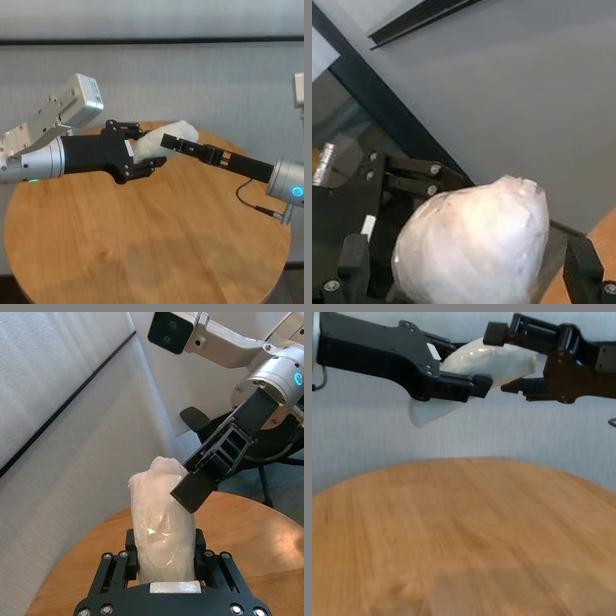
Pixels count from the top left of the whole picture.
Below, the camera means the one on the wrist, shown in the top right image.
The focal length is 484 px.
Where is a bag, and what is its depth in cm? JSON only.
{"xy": [472, 254], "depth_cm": 14.2}
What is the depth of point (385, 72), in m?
2.22
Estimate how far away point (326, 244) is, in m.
0.24
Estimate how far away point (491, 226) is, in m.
0.15
